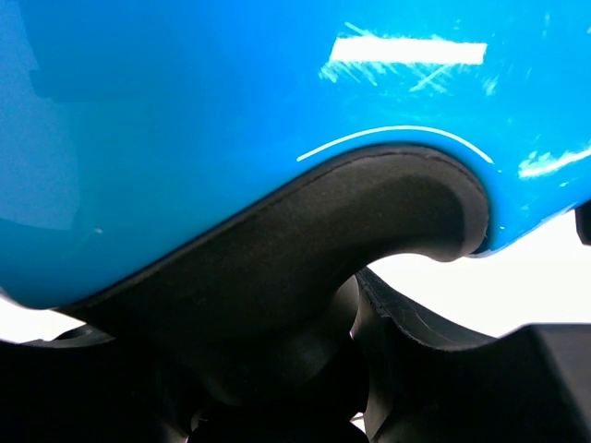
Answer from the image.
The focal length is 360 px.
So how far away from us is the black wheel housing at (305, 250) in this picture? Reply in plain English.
The z-distance from the camera to the black wheel housing at (305, 250) is 2.4 inches.
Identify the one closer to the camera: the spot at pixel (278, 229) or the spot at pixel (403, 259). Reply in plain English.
When the spot at pixel (278, 229) and the spot at pixel (403, 259) are compared by distance to the camera, the closer is the spot at pixel (278, 229).
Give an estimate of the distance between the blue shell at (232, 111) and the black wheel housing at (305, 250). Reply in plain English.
The vector from the blue shell at (232, 111) to the black wheel housing at (305, 250) has a length of 1.0 inches.
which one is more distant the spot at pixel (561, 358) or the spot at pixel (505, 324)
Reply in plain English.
Comparing the spot at pixel (561, 358) with the spot at pixel (505, 324), the object at greater depth is the spot at pixel (505, 324).
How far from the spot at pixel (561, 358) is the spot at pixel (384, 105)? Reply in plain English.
The segment joining the spot at pixel (384, 105) and the spot at pixel (561, 358) has a length of 1.4 inches.
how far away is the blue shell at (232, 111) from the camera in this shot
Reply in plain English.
From where the picture was taken, the blue shell at (232, 111) is about 1.9 inches away.
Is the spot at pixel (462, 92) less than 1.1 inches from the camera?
No.
